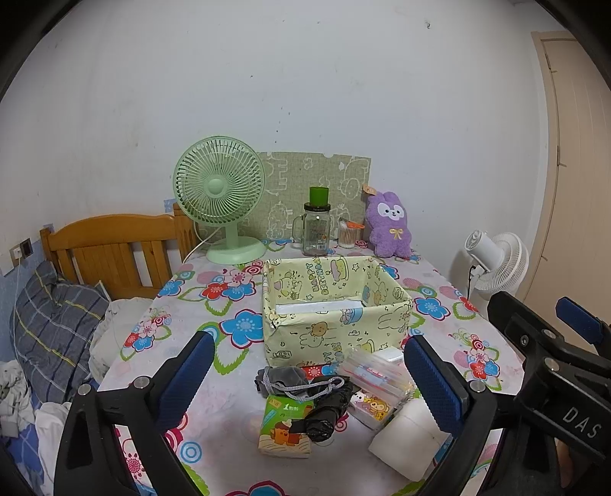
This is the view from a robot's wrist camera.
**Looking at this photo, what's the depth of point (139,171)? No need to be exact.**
0.60 m

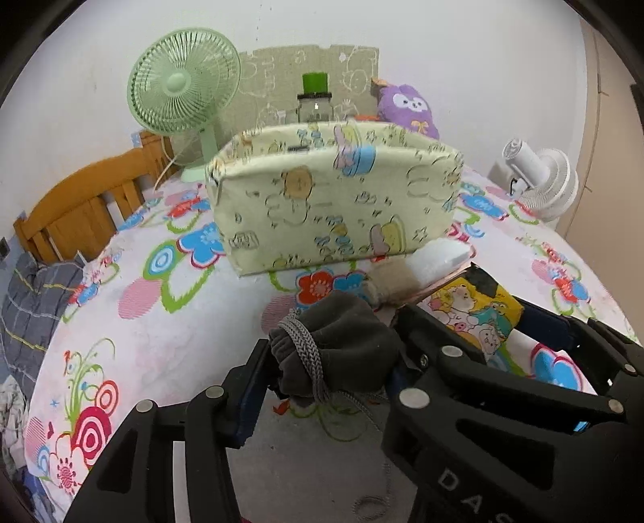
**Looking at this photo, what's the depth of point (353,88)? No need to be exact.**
0.48 m

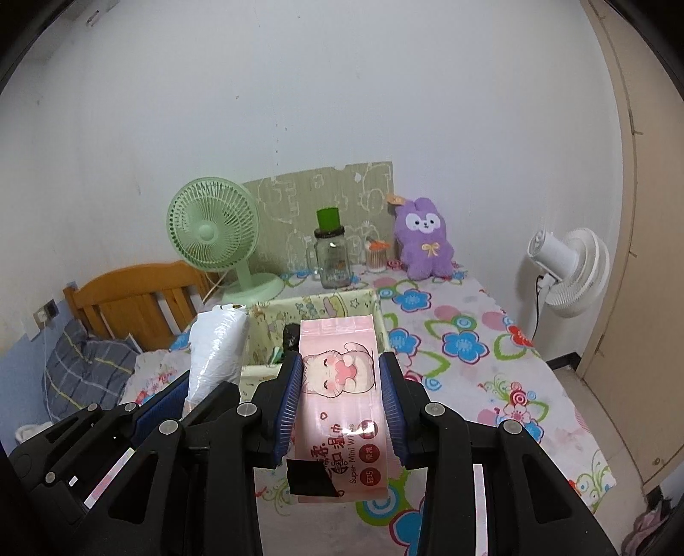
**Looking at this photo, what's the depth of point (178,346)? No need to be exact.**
0.49 m

